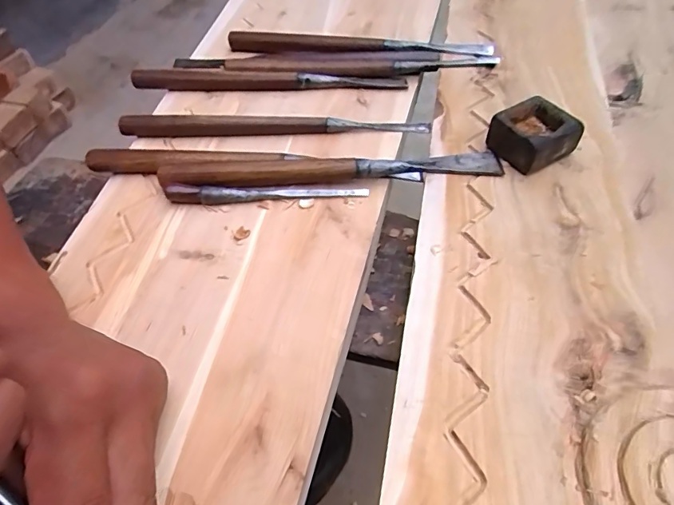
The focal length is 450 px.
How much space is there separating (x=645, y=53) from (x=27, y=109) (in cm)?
156.9

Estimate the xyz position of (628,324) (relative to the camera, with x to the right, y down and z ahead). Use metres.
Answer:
(0.164, 0.041, 0.250)

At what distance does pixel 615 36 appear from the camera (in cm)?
45.6

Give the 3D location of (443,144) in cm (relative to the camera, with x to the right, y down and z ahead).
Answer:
(8.4, -8.6, 35.4)

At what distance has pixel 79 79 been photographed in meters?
1.525

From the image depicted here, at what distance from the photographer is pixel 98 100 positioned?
4.982ft

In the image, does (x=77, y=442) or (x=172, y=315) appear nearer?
(x=77, y=442)

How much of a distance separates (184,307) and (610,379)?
244 mm

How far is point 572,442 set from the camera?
21.6cm

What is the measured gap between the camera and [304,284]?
290mm

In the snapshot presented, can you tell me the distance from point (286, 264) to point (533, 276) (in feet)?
0.517

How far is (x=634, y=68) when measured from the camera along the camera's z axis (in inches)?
15.70

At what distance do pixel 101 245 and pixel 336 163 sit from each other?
0.574ft

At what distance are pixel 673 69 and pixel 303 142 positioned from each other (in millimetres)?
334

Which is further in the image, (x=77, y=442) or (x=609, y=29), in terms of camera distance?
(x=609, y=29)

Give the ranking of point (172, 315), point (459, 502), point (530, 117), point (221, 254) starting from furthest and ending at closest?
point (530, 117) > point (221, 254) > point (172, 315) > point (459, 502)

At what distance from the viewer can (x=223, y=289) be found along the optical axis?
286mm

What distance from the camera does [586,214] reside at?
0.989ft

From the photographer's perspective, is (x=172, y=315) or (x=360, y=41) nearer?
(x=172, y=315)

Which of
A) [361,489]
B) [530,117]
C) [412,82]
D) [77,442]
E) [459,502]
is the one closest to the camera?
[77,442]

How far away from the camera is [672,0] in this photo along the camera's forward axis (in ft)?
1.558

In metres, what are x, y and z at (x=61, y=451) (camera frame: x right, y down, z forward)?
(-0.099, 0.071, 0.160)

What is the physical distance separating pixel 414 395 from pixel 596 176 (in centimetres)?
21.7
